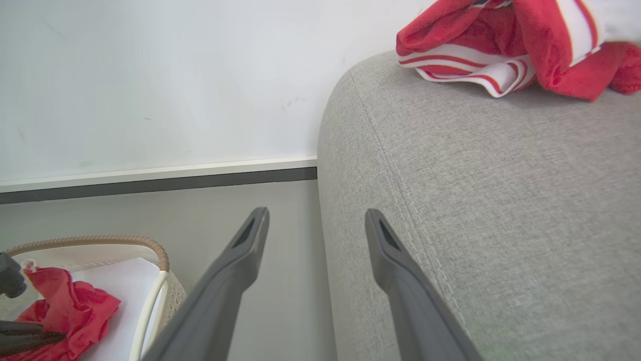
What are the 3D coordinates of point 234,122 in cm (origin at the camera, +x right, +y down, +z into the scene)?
(-17.2, -16.0, 50.4)

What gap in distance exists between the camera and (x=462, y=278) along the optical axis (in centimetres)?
11.0

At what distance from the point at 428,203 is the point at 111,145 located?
64.4cm

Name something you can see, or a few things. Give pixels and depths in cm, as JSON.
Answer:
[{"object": "striped garment", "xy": [501, 55], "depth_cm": 18.0}]

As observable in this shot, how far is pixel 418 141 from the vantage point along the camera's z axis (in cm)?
17.1

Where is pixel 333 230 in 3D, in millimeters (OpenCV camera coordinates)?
(14, 27, 220)

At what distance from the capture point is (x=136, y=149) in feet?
1.733

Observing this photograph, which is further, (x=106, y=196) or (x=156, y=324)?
(x=106, y=196)

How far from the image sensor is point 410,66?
214 mm

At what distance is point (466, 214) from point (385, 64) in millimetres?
204

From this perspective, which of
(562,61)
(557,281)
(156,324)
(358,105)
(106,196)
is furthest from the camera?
(106,196)

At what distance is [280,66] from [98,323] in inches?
18.22

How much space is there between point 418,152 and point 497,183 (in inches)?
2.00

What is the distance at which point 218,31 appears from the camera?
385 millimetres

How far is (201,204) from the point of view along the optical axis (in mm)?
576

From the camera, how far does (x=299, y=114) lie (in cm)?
50.1

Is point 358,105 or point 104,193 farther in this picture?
point 104,193

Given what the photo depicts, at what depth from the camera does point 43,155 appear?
0.514m
